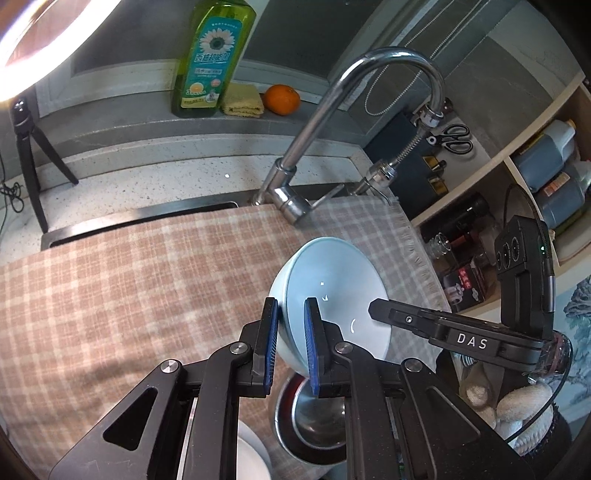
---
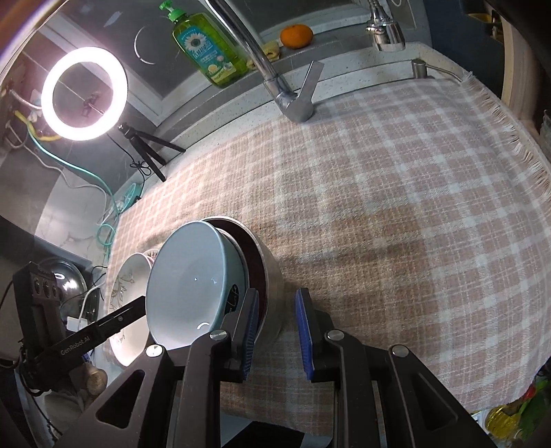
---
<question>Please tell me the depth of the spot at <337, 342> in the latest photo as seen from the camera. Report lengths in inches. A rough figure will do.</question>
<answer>Approximately 3 in.</answer>
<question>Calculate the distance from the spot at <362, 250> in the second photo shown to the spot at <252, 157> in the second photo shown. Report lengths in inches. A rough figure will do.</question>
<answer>It comes to 9 in.</answer>
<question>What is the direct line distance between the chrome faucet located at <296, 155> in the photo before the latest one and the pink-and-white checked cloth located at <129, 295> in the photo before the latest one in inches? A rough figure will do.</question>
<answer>Around 11 in, point to point.</answer>
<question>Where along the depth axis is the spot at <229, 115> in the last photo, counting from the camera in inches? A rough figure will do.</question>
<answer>Looks like 18 in.</answer>
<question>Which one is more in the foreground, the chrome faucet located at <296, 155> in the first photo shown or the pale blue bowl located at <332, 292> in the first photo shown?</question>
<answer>It looks like the pale blue bowl is nearer.</answer>
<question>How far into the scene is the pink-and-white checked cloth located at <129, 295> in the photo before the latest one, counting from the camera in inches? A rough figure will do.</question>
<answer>Roughly 8 in.</answer>
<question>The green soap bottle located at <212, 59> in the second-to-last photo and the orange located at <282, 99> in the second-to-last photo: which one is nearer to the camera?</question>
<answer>The green soap bottle, it seems.</answer>
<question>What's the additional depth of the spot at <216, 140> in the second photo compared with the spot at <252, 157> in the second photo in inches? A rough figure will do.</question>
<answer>My estimate is 6 in.</answer>
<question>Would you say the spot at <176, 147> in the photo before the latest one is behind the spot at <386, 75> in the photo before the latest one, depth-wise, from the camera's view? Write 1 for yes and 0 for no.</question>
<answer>0</answer>
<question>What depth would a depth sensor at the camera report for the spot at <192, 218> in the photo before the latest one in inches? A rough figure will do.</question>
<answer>Approximately 12 in.</answer>
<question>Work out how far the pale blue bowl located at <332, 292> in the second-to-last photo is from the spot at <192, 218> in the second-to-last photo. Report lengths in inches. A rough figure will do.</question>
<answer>9 in or so.</answer>
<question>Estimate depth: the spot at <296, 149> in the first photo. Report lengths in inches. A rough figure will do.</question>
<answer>Roughly 11 in from the viewpoint.</answer>
